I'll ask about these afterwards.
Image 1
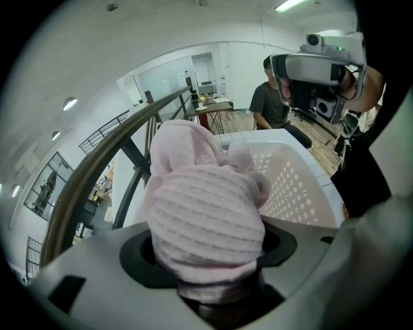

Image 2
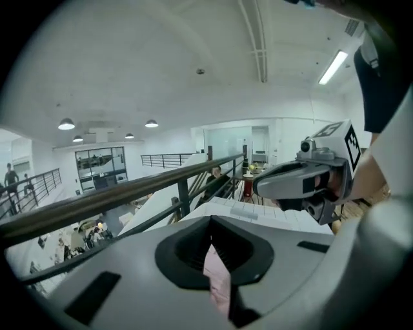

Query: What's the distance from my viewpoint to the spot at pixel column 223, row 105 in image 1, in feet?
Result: About 3.8ft from the camera.
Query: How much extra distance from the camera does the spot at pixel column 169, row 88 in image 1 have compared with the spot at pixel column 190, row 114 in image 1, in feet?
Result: Something like 7.9ft.
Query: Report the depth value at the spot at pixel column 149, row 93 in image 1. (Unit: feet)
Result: Depth: 7.7ft.
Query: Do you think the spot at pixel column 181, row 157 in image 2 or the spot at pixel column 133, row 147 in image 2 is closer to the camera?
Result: That's the spot at pixel column 181, row 157 in image 2.
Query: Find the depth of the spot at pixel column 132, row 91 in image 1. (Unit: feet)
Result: Its depth is about 10.0ft.
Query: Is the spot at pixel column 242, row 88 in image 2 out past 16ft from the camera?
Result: No
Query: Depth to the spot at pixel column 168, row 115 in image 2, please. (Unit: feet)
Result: Around 14.1ft.
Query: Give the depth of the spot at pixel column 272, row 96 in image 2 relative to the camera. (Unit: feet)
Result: The depth is 7.6ft.
